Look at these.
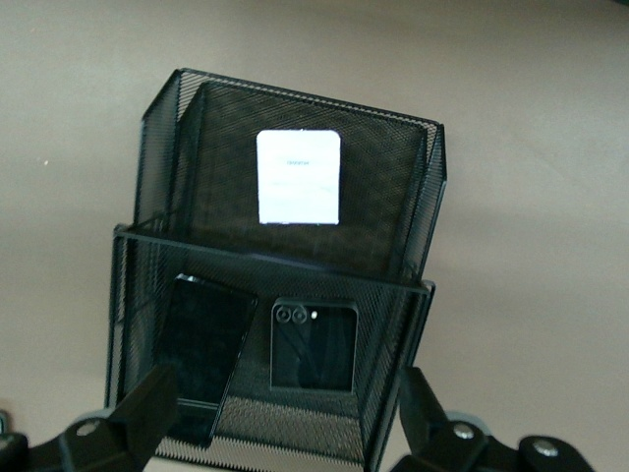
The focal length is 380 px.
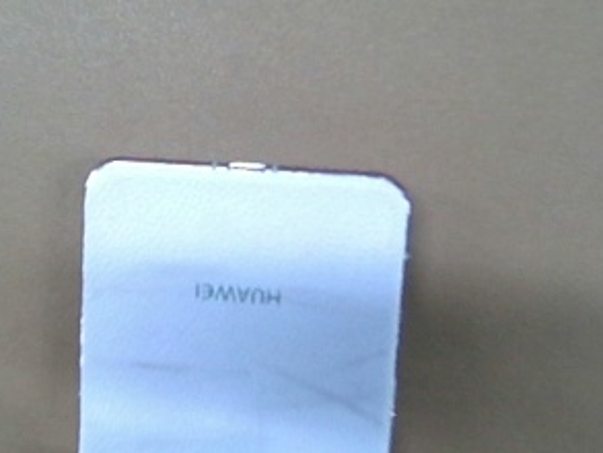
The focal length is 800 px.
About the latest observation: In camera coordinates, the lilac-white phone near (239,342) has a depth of 185 mm.
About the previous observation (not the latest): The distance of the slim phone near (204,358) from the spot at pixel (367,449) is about 180 mm.
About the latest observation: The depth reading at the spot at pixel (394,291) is 185 mm.
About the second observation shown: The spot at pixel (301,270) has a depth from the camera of 184 mm.
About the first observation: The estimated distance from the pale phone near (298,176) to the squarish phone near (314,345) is 146 mm.
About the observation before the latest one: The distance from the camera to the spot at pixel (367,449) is 363 mm.
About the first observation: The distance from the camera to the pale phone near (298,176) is 337 mm.
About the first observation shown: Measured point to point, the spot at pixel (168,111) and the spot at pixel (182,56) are 107 mm apart.
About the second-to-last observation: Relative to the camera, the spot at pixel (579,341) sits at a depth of 463 mm.
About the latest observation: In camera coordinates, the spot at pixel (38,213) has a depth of 193 mm.
